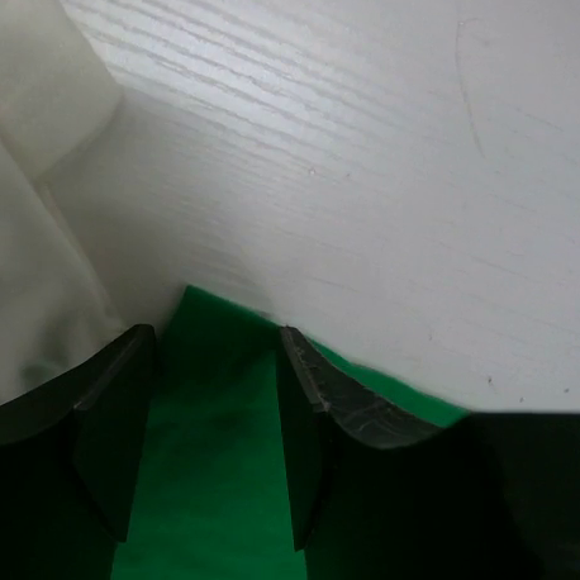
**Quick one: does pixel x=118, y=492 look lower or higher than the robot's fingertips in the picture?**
lower

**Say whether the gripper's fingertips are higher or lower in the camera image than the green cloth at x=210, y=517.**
higher

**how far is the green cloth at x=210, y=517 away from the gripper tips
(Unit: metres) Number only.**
0.072

